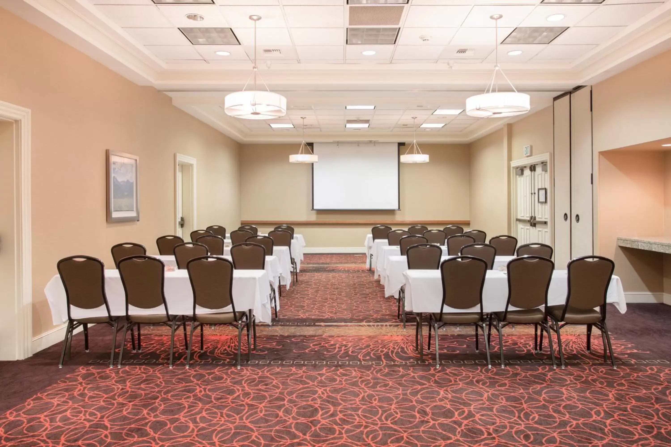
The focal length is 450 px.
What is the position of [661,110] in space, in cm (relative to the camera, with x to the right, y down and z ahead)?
(408, -142, 568)

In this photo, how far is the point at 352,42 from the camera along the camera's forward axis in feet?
20.6

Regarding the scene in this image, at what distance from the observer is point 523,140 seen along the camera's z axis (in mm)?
10016

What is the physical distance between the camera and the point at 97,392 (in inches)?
142

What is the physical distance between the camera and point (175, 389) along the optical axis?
3664 millimetres

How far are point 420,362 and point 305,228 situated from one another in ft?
34.1

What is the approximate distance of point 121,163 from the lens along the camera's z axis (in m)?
6.59

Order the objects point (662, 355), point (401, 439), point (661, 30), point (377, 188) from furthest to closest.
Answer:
point (377, 188) > point (661, 30) > point (662, 355) > point (401, 439)

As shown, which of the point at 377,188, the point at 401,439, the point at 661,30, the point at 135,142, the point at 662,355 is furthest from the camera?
the point at 377,188

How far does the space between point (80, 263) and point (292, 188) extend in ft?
34.5

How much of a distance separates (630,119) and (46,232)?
750cm

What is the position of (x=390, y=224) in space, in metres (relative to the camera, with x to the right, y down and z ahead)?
(1.73, 0.03, 14.33)

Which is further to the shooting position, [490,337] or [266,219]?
[266,219]

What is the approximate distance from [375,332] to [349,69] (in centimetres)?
428

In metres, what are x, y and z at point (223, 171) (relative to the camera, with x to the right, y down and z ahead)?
(-3.00, -1.40, 12.17)

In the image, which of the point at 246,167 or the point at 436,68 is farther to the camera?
the point at 246,167

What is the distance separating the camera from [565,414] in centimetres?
317

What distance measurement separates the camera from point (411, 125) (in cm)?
1238

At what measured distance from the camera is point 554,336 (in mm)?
5109

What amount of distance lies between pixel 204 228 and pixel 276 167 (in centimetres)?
462

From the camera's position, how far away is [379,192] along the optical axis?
46.5 ft

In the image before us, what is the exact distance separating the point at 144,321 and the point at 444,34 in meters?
5.02

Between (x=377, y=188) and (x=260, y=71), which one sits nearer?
(x=260, y=71)
